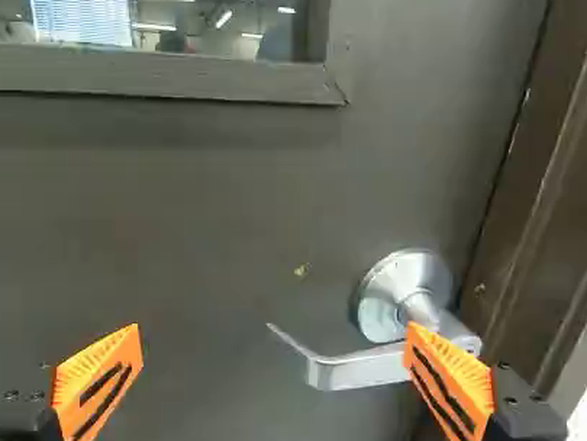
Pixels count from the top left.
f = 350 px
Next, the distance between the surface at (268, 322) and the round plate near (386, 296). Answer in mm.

96 mm

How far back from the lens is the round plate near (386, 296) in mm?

277 mm

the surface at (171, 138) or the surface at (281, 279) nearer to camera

the surface at (171, 138)

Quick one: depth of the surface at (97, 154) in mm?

190 mm

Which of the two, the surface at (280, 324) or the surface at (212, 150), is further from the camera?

the surface at (280, 324)

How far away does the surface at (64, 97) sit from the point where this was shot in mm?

177 mm

